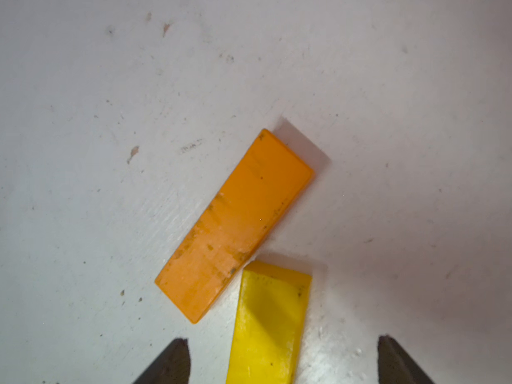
Find an orange block and give the pixel. Write absent for anything that's not in the picture.

235,226

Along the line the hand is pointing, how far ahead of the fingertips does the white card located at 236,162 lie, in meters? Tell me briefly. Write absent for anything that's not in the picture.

absent

